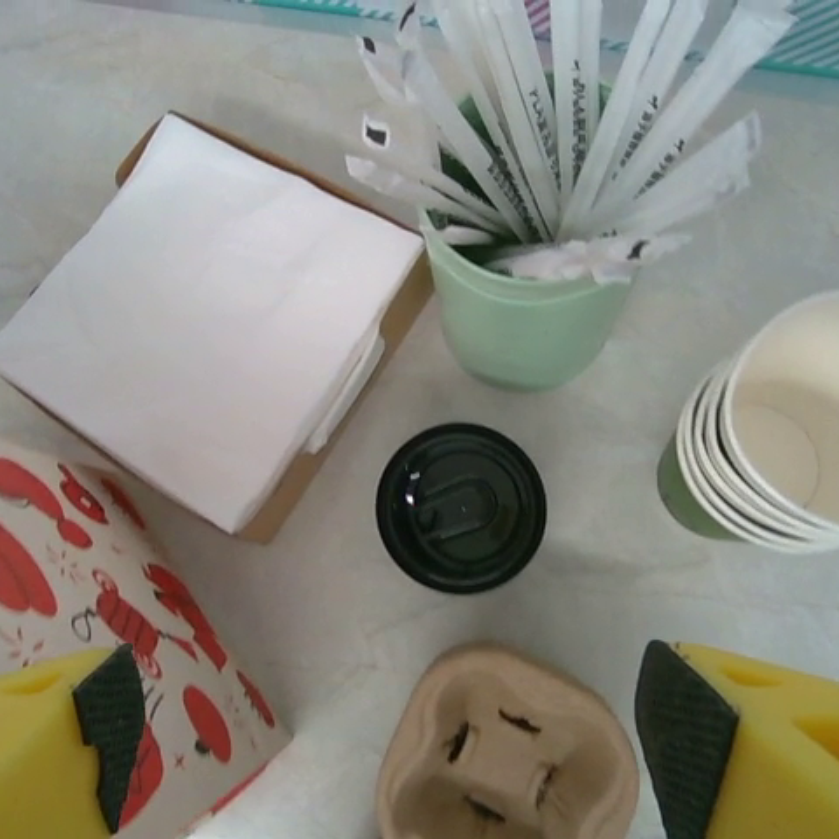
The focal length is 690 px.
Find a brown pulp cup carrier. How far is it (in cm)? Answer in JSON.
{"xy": [507, 750], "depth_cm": 33.8}
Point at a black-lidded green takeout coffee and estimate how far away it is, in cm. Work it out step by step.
Position in the image: (460, 493)
Edge pixels: (401, 448), (522, 569)
Apparent size = sqrt((522 - 401)^2 + (569 - 448)^2) = 171 px
Actual size: about 8.9 cm
Distance from the camera = focal length * actual size / apparent size = 690 * 8.9 / 171 = 35.9 cm
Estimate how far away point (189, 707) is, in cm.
30.1
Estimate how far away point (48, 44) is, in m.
0.561
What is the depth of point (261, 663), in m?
0.415
